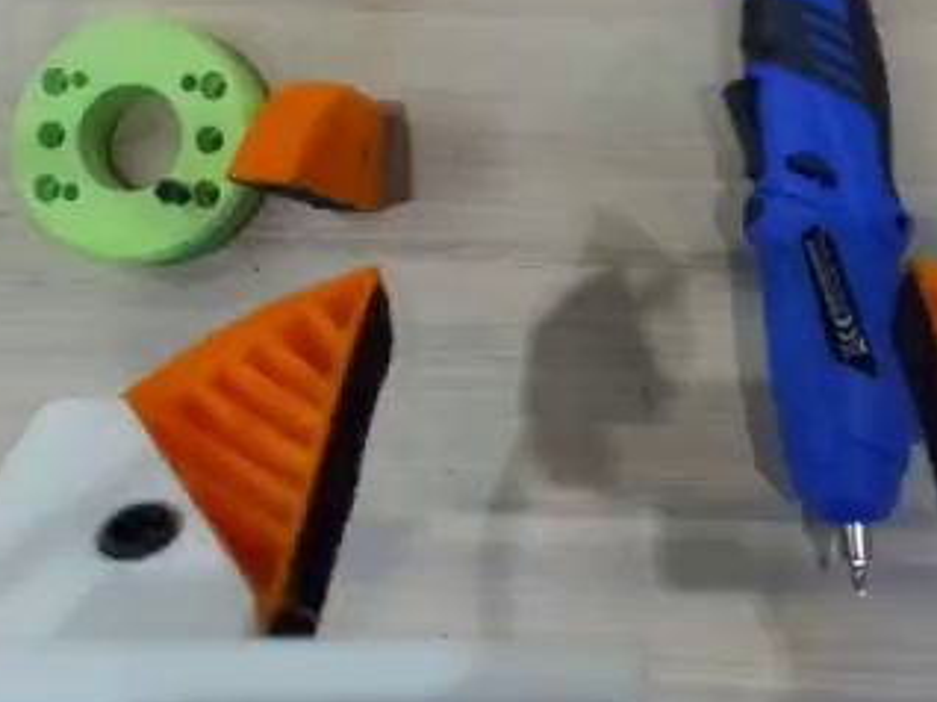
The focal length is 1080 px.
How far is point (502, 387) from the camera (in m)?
0.389
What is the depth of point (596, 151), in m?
0.393
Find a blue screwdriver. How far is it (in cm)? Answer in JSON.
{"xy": [826, 216], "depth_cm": 34.6}
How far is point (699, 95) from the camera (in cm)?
39.3
